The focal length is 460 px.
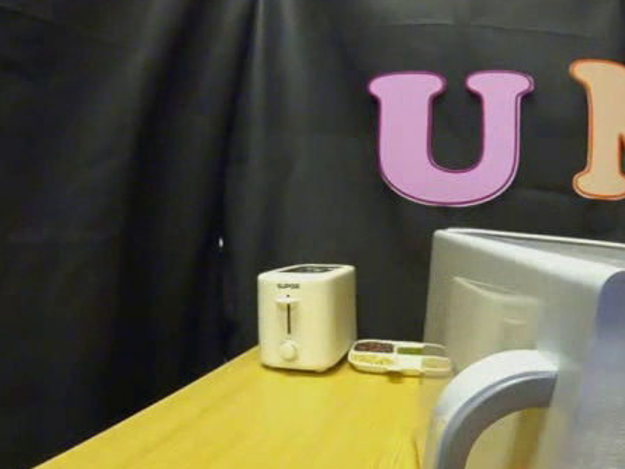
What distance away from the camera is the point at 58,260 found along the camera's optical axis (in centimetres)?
57.4

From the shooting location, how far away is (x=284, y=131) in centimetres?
94.2

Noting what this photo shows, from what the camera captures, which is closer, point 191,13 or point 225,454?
point 225,454

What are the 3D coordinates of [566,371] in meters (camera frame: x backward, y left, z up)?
(-0.109, -0.073, -0.043)

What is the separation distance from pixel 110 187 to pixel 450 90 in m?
0.632

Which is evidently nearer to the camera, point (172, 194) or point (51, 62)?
point (51, 62)

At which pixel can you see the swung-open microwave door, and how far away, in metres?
(569, 368), 0.109 metres

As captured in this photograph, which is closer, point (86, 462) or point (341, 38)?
point (86, 462)

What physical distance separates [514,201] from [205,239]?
0.597 metres

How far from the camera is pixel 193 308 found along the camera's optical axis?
0.848 metres

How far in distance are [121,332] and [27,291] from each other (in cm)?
20.2

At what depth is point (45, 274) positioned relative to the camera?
1.814 feet

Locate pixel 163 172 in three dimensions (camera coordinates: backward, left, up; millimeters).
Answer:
(-785, 271, 134)

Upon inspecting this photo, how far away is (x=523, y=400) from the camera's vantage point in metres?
0.115

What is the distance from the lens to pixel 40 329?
1.752 ft

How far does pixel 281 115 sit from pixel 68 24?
509 millimetres

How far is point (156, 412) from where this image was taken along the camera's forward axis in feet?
1.537

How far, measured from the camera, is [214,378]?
0.611 meters
